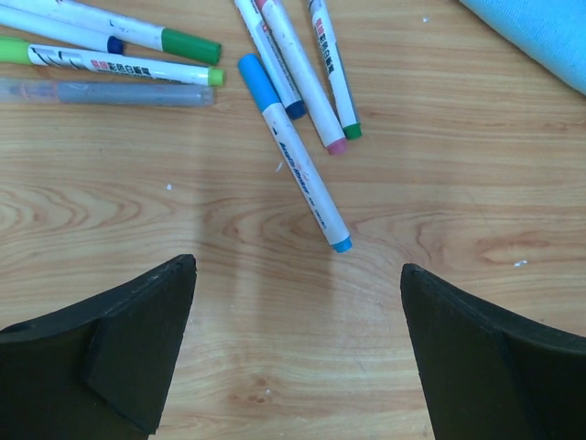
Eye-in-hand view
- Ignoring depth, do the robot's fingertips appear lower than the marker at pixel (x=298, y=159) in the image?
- yes
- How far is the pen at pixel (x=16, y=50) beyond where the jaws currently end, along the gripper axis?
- 102 millimeters
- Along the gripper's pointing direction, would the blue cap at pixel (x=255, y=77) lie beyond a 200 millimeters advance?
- no
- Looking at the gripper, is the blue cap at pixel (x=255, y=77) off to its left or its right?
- left
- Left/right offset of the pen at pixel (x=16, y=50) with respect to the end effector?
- left by 148 millimeters
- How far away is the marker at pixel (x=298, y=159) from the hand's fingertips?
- 74 millimeters
